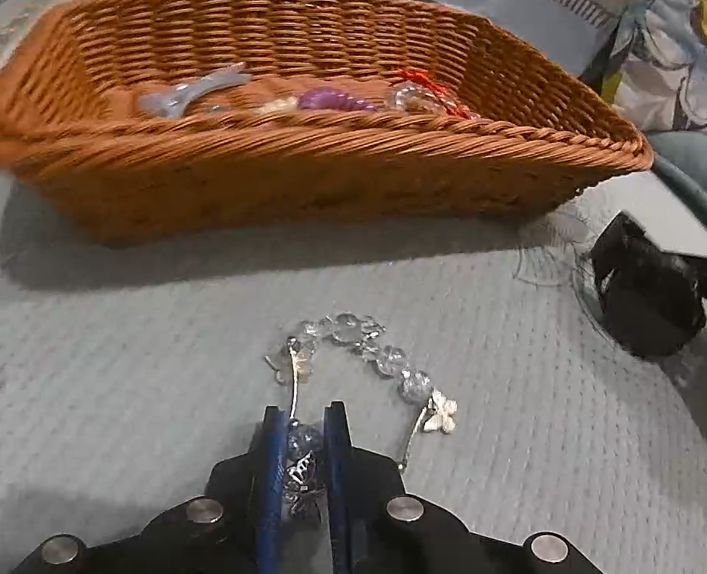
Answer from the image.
the spot at column 170, row 492 → the pale quilted bed cover at pixel column 80, row 381 length:
4.6 cm
distance between the spot at column 605, row 42 and the spot at column 430, row 69:
30.9 cm
depth at the pale quilted bed cover at pixel column 80, row 381:
12.3 cm
the spot at column 430, row 69 distance to camera:
30.8 cm
the spot at column 129, row 438 distance from the spot at column 370, row 466:
7.0 cm
nearest pick (the spot at column 428, row 568, the spot at column 370, row 466):
The spot at column 428, row 568
